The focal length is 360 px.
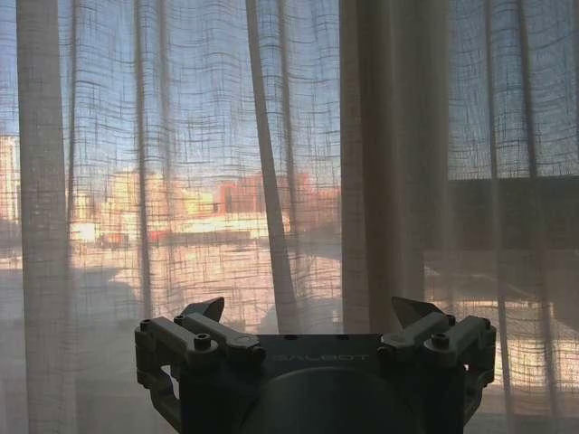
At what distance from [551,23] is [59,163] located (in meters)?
2.180

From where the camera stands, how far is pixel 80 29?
5.583 ft

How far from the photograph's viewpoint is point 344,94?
1576 millimetres

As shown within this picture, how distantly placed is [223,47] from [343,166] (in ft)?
2.660

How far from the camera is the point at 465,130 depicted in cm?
143.7

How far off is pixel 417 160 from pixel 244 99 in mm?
831

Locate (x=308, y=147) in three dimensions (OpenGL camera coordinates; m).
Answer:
(0.081, 0.335, -1.619)

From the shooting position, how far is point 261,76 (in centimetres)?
165.4

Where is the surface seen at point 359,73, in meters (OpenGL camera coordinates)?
(0.299, 0.646, -1.549)

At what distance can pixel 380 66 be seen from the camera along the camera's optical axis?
4.936 ft

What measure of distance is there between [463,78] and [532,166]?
1.462ft

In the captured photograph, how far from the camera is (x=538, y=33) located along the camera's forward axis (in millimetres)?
1380

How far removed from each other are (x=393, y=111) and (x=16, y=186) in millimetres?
1754

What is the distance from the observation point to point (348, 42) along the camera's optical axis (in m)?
1.558

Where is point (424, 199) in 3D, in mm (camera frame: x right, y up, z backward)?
(549, 92, -1462)

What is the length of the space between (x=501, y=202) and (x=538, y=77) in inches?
19.89

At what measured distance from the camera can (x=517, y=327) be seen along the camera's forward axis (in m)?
1.404

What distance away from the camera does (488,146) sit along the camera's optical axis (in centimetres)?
142.0
